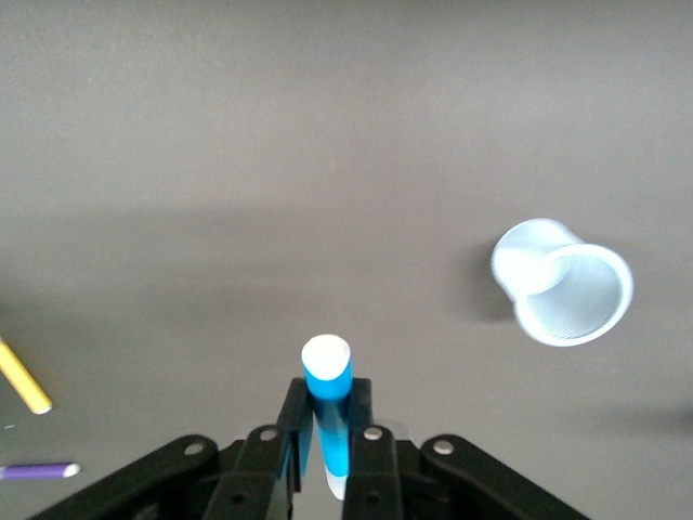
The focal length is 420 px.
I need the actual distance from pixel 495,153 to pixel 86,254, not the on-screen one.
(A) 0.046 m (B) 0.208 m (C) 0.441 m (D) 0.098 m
(C)
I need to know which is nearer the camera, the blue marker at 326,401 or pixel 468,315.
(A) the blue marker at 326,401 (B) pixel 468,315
(A)
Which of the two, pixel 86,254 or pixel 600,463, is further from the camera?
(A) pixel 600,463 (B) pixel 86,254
(A)
